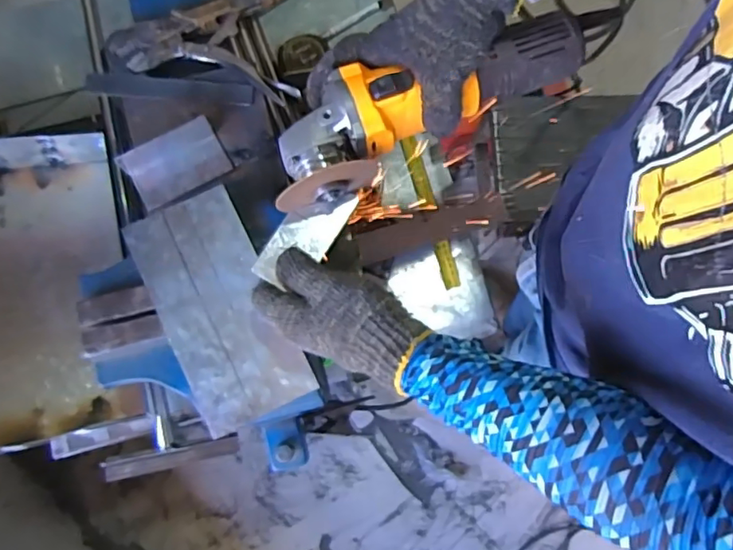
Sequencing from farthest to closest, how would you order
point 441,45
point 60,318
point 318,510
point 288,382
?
1. point 318,510
2. point 60,318
3. point 288,382
4. point 441,45

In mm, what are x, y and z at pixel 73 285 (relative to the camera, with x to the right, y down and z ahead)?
(-377, 14, 725)

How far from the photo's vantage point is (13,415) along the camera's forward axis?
647 mm

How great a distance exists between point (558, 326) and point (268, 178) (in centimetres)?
32.8

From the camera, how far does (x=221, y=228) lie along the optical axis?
51.1cm

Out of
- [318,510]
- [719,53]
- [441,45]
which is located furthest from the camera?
[318,510]

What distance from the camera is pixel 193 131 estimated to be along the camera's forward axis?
22.83 inches

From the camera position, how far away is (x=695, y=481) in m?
0.292

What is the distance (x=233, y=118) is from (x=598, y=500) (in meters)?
0.504

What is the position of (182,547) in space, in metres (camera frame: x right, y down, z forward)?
(-0.383, 0.568, 1.174)

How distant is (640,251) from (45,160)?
73.2 cm

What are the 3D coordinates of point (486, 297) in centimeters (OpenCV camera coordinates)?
(16.6, 3.1, 78.0)

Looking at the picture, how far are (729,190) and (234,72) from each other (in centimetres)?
50.5

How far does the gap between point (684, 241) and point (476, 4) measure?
22.1 cm

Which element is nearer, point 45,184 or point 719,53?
point 719,53

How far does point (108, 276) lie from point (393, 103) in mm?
302

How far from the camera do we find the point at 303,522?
119.1cm

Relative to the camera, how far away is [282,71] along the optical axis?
792 mm

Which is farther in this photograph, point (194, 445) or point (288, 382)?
point (194, 445)

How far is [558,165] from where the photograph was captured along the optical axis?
96.7 centimetres

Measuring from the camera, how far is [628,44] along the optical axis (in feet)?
4.892

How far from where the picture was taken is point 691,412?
303mm

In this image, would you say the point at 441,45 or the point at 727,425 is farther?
the point at 441,45
